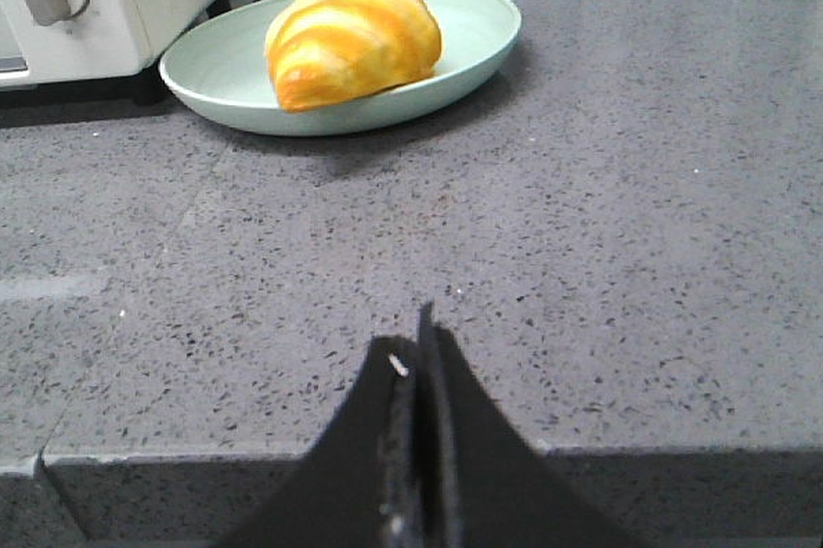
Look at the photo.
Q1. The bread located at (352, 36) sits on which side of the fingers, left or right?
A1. left

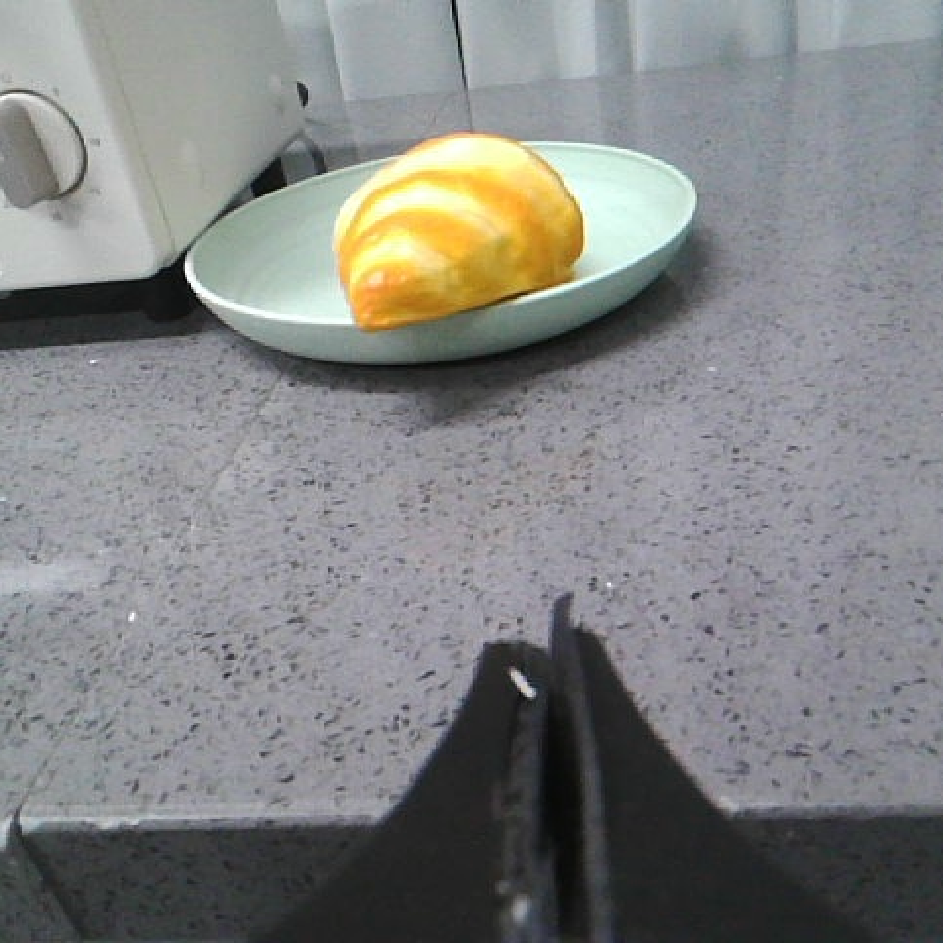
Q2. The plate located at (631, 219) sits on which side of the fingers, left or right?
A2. right

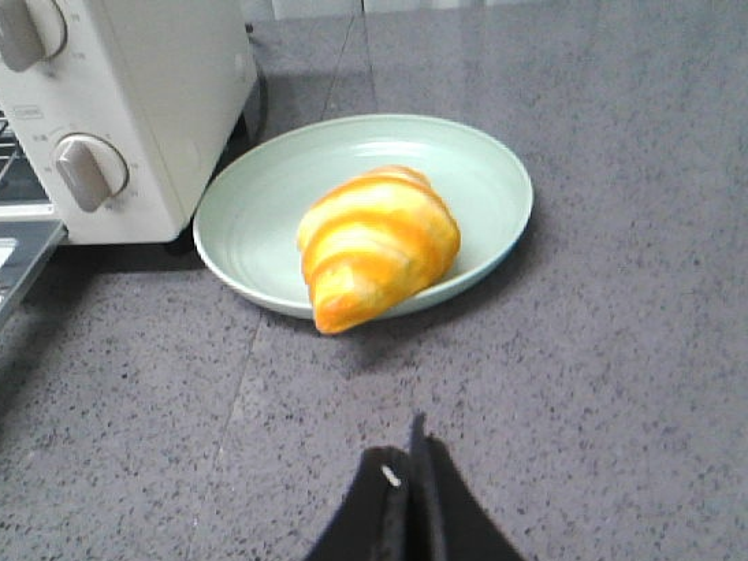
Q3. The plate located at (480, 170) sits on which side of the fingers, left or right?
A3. right

